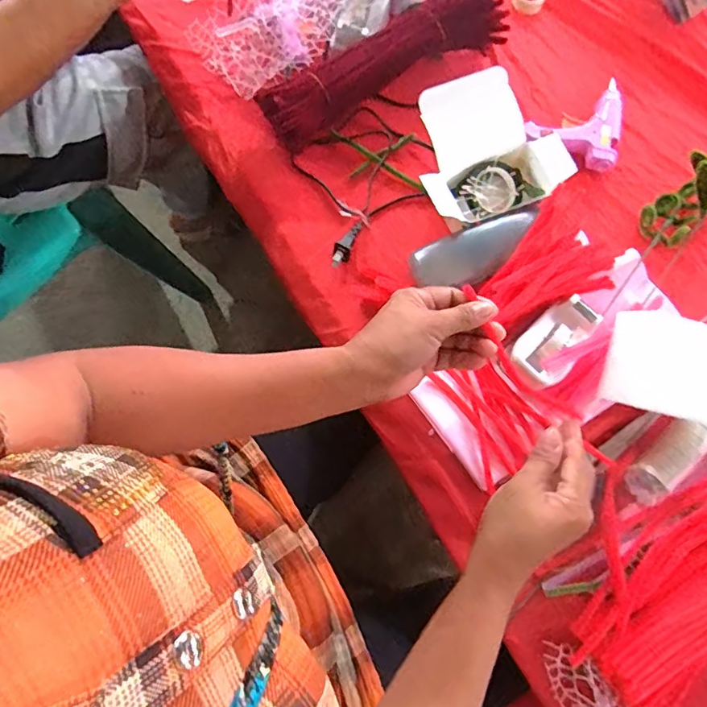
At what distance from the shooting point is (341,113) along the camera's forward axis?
22.23 inches

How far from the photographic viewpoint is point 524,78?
0.589 meters

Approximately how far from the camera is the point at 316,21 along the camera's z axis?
0.551 meters

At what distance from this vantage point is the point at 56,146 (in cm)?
59.3

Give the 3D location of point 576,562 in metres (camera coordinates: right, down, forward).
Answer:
(0.211, 0.198, 0.467)

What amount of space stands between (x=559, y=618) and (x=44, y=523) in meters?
0.434

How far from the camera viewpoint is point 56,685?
16.3 centimetres

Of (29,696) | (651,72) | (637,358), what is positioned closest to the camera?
(29,696)

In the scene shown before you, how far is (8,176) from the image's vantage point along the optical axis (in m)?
0.583

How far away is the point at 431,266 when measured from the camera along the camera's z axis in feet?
1.665

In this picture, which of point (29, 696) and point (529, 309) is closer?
point (29, 696)

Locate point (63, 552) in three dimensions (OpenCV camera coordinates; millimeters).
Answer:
(-110, 75, 187)

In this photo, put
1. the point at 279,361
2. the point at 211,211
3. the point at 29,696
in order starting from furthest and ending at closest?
the point at 211,211, the point at 279,361, the point at 29,696

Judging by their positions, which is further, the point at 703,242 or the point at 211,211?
the point at 211,211

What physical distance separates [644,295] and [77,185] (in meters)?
0.700

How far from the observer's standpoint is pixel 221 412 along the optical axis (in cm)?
36.9

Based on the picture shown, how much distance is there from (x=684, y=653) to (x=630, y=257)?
370 millimetres

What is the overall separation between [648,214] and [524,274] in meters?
0.178

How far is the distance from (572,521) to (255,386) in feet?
0.809

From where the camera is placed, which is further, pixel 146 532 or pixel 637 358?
pixel 637 358

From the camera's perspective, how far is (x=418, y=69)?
0.589 metres

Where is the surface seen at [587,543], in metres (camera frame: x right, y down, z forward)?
(0.225, 0.182, 0.475)
